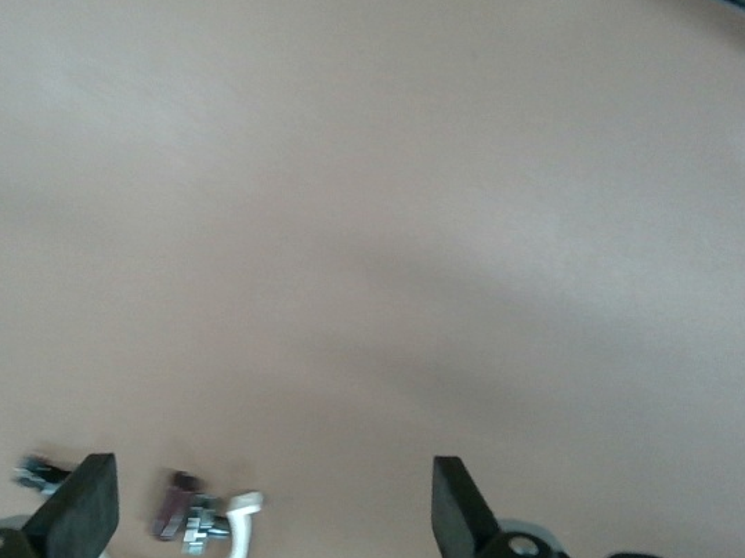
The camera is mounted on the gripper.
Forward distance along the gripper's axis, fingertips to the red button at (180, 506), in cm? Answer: Roughly 33.0 centimetres.
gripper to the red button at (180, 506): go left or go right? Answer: Left.
